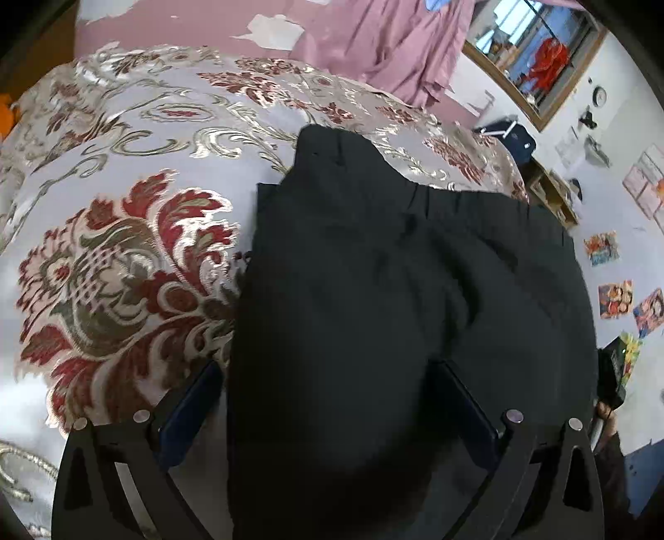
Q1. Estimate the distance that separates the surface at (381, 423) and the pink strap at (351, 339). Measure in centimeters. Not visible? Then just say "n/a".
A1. n/a

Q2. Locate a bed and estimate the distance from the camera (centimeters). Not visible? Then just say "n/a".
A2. (125, 165), 11.7 centimeters

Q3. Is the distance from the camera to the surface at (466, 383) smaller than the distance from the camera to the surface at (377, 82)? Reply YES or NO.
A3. YES

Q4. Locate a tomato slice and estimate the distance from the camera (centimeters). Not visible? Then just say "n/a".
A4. n/a

